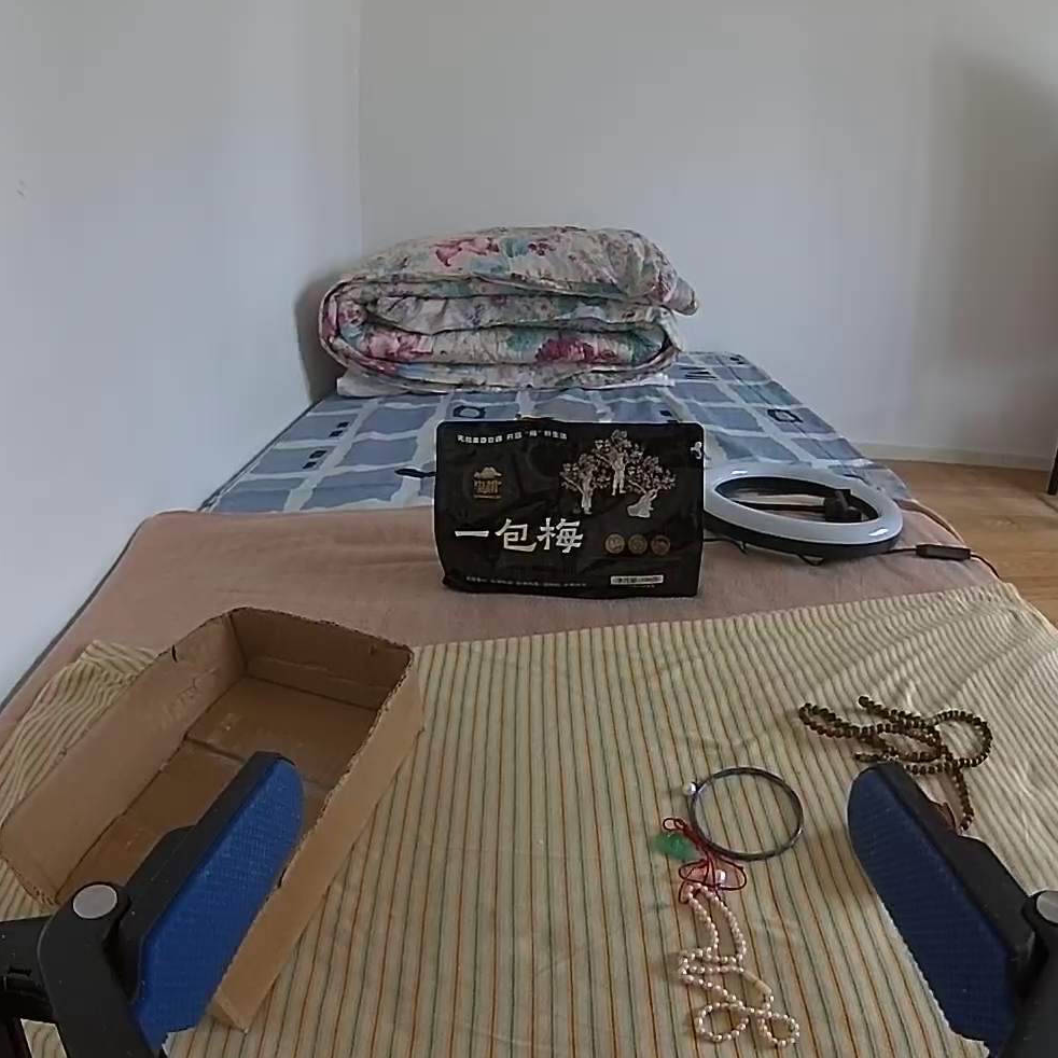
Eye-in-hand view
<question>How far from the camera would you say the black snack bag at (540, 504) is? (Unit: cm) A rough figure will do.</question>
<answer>Its depth is about 58 cm.</answer>
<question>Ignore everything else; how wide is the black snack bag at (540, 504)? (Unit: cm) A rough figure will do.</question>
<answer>I'd say 15 cm.</answer>
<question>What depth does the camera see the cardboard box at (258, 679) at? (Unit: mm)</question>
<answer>It's roughly 460 mm from the lens.</answer>
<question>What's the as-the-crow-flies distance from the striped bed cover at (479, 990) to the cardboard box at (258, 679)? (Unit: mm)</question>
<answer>I get 294 mm.</answer>
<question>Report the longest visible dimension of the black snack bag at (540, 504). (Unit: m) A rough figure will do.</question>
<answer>Estimated 0.23 m.</answer>
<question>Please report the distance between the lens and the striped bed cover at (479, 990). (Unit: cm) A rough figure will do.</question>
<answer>Its depth is about 27 cm.</answer>
